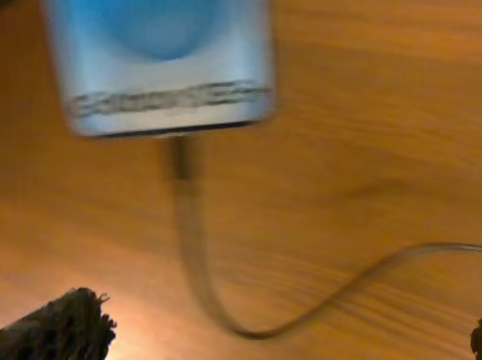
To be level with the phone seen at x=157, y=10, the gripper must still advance 8.1 cm.
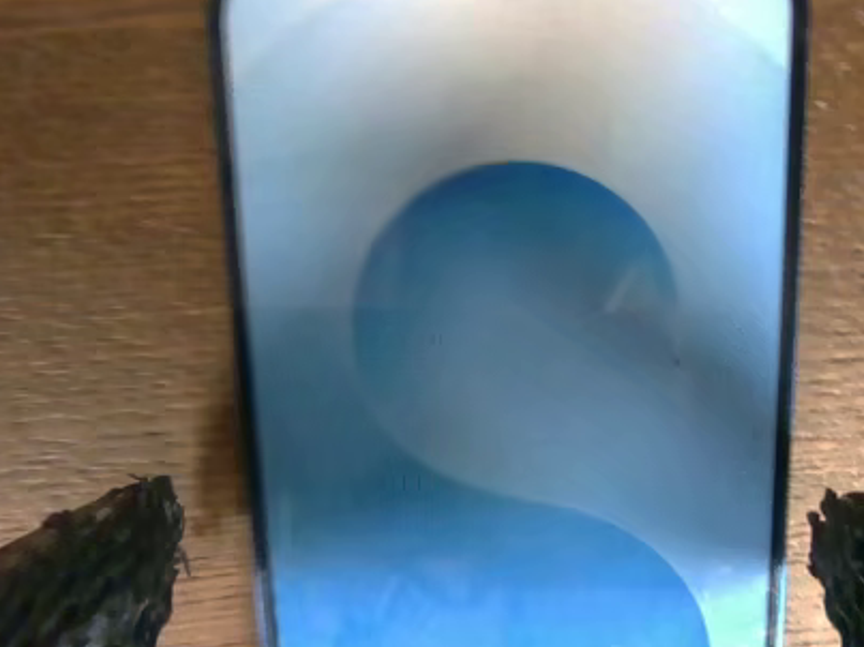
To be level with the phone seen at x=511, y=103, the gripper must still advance 2.1 cm.
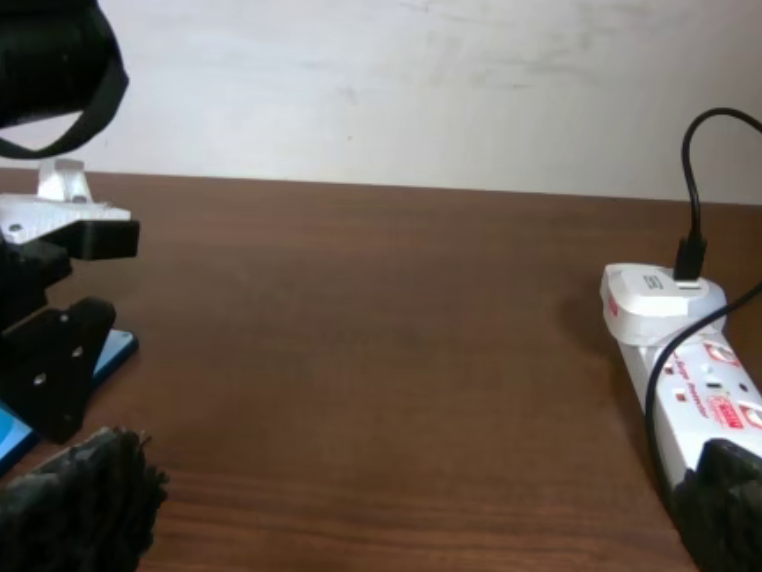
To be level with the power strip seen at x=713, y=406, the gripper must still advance 17.8 cm.
